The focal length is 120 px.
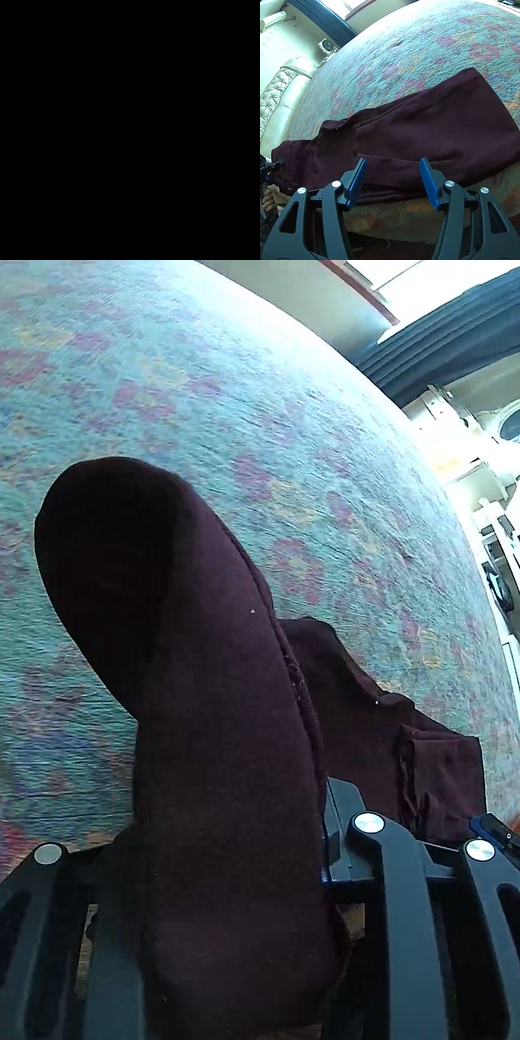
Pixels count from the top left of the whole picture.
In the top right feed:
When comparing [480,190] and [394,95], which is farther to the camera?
[394,95]

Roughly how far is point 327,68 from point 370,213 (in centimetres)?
126.9

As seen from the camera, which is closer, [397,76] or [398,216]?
[398,216]

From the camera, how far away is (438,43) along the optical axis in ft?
0.926

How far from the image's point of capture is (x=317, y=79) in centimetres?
102.7

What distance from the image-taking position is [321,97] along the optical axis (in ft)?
2.134

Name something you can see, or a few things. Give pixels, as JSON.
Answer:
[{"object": "cream tufted headboard", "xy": [267, 112]}]

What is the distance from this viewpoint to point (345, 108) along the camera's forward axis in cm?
39.3

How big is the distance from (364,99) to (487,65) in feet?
1.109

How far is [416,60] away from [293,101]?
56.83 inches

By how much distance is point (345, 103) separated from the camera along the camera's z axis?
0.413 meters

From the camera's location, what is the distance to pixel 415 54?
314mm

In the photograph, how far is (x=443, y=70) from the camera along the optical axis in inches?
9.30

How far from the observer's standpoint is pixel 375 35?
0.676 m

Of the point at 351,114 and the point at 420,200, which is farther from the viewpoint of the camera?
the point at 351,114

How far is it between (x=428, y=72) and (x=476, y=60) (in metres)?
0.126

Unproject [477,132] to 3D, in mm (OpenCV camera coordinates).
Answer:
(125, 3, 144)

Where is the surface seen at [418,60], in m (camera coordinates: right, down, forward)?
(0.076, -0.188, 0.293)
